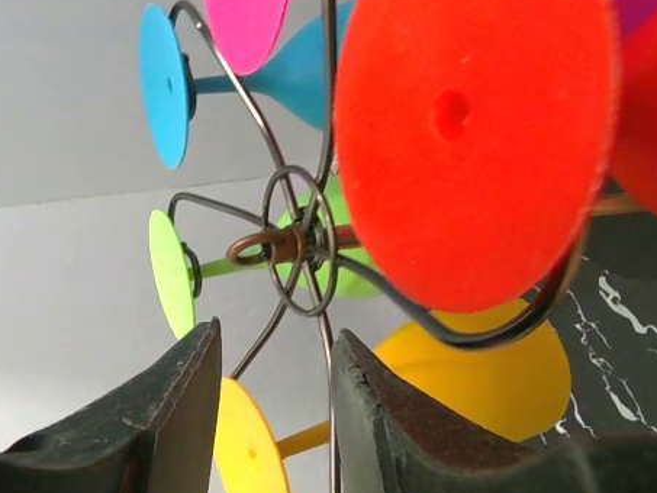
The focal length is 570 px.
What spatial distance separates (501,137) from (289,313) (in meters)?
0.56

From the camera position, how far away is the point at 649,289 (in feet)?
1.43

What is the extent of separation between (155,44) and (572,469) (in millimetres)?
275

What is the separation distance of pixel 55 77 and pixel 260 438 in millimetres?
455

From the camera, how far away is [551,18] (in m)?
0.09

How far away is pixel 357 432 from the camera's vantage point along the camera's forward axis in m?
0.10

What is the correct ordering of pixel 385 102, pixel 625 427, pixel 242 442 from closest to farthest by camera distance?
pixel 385 102, pixel 242 442, pixel 625 427

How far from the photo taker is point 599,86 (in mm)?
83

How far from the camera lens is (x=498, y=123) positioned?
0.327 feet

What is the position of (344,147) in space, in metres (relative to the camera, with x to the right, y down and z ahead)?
(0.004, -0.024, 0.139)

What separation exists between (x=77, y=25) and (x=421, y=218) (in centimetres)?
49.9

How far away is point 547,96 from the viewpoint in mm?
91

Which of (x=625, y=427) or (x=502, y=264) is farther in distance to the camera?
(x=625, y=427)

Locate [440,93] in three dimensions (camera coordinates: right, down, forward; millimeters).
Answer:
(21, -29, 111)

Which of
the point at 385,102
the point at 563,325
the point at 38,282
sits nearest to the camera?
the point at 385,102

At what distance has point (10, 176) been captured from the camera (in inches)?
23.02

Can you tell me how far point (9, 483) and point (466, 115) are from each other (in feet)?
0.30

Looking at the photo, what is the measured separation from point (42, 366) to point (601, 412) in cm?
49.8

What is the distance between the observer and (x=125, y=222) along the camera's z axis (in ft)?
2.14

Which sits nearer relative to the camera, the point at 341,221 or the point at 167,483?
the point at 167,483

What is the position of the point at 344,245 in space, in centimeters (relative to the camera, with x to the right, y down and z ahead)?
(0.5, 0.0, 20.8)

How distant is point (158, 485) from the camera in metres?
0.08

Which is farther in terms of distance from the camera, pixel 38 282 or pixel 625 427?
pixel 38 282
